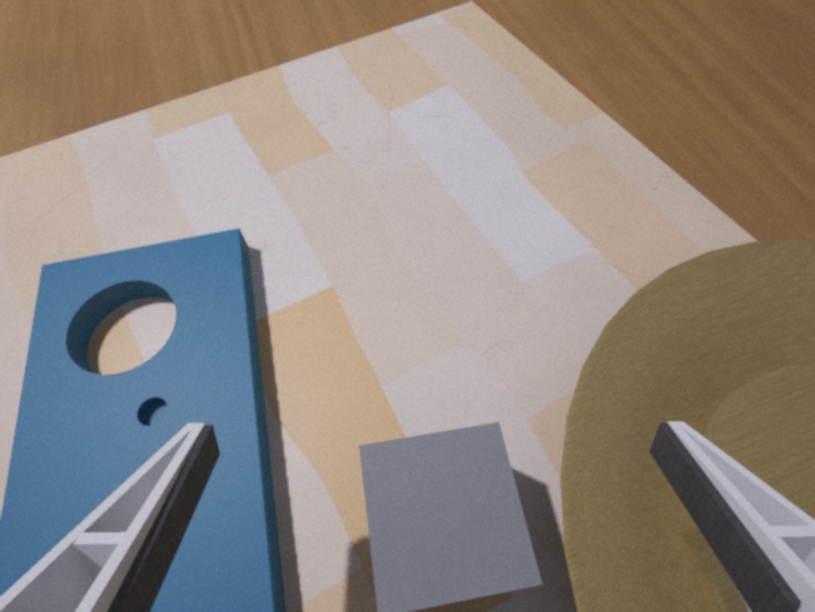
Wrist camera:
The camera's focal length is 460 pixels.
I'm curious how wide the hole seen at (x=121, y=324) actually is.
39 mm.
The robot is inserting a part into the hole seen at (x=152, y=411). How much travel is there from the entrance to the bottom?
5 mm.
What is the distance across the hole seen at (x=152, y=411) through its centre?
10 mm.
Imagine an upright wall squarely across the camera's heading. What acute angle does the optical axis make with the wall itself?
29°.
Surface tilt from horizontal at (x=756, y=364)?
20°.
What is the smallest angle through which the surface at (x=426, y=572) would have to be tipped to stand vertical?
90°.
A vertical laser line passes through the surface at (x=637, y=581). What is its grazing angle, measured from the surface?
71°.
